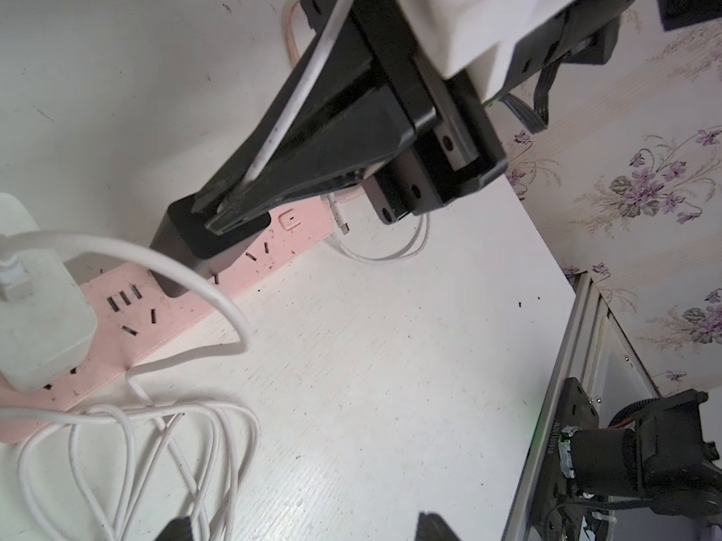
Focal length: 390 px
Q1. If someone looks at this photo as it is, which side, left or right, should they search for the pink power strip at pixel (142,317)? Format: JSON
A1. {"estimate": "left"}

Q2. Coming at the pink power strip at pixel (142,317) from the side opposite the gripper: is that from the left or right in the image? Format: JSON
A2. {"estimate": "left"}

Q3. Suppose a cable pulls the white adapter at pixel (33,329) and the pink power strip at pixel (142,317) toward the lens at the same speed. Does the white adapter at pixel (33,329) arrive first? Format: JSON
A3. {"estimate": "yes"}

